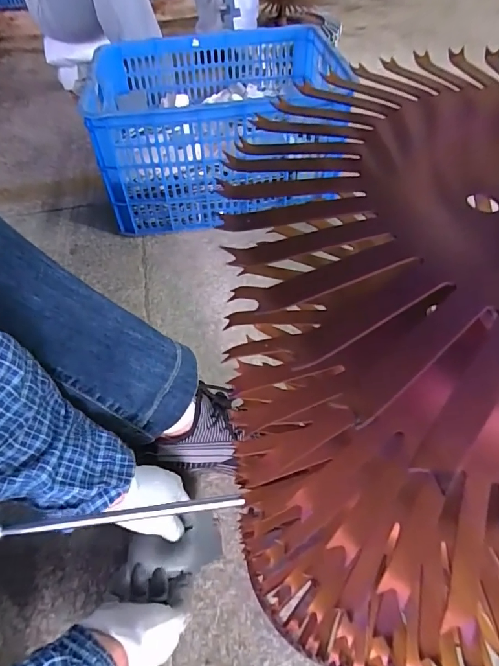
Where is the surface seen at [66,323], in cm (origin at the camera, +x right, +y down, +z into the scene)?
(-17.1, -1.0, 38.3)

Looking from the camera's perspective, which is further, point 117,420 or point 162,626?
point 117,420

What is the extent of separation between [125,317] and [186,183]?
0.43 meters

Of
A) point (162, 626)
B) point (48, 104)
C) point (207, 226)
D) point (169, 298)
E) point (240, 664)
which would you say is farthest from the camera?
point (48, 104)

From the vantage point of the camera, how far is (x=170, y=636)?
0.39 m

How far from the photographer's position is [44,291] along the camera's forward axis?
1.190 feet

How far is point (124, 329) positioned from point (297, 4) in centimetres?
115.9

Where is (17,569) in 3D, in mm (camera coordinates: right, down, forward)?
(-273, 274, 497)

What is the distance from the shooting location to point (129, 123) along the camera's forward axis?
668mm

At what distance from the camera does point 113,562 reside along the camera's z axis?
19.73 inches

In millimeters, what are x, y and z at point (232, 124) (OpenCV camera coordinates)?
(-31, -361, 705)

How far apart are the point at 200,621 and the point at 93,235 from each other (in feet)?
2.32

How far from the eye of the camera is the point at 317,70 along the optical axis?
0.93 meters

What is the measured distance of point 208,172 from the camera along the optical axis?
0.78m

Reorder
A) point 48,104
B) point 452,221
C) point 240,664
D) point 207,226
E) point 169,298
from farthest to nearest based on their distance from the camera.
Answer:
point 48,104
point 207,226
point 169,298
point 240,664
point 452,221

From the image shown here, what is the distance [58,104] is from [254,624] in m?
1.37

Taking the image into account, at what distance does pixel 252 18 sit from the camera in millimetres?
1056

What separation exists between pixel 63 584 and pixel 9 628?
0.06m

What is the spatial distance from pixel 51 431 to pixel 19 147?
1026 millimetres

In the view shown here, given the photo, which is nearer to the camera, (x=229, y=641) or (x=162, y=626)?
(x=162, y=626)

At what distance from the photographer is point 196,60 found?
89.6 cm

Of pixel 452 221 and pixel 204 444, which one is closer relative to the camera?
pixel 452 221

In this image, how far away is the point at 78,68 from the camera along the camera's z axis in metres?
1.10
